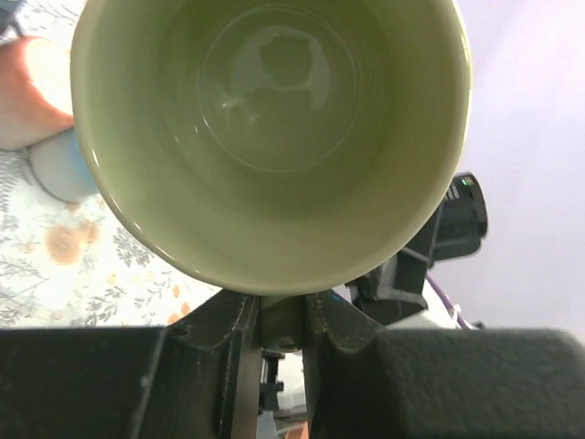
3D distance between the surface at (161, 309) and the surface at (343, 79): 19 inches
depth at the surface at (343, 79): 5 inches
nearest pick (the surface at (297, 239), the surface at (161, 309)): the surface at (297, 239)
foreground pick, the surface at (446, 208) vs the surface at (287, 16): the surface at (287, 16)
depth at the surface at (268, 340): 5 inches
